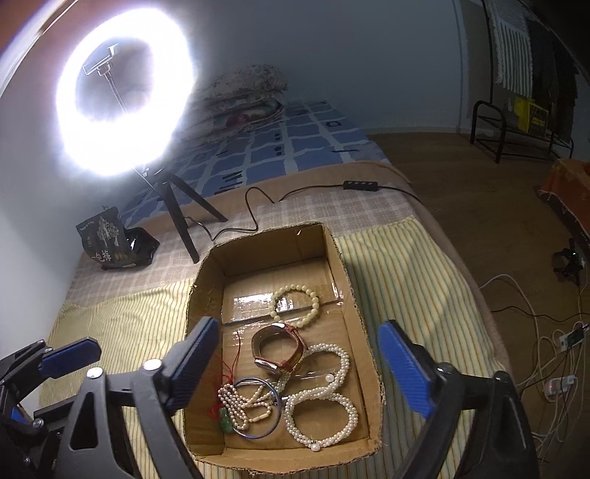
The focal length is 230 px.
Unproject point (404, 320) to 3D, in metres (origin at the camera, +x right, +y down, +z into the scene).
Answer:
(0.124, 0.074, 0.233)

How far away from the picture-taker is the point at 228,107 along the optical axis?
83.9cm

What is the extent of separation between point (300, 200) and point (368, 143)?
1.174 ft

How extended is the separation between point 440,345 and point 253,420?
0.718 feet

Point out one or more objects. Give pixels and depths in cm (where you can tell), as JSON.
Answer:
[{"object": "long pearl strand", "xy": [324, 401]}, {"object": "brown-strapped watch", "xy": [278, 348], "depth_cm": 24.5}, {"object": "green pendant", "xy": [225, 423], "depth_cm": 18.5}, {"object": "ring light", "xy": [123, 95]}, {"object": "cream bead bracelet", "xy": [294, 306]}, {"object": "striped yellow cloth", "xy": [405, 280], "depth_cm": 26.4}]

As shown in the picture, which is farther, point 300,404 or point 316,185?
point 316,185

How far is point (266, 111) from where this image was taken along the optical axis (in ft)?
2.906

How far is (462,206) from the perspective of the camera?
802 millimetres

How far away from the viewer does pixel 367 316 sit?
0.248 m

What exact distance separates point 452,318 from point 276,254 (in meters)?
0.245

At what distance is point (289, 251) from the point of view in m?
0.310

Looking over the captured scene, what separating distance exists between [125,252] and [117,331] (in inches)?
6.53

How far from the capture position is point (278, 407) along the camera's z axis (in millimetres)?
188

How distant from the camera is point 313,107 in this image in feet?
3.555

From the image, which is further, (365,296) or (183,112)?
(183,112)

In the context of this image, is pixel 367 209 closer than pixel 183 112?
Yes

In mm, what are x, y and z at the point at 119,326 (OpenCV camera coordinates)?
(-333, 133, 315)

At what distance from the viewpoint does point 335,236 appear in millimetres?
350
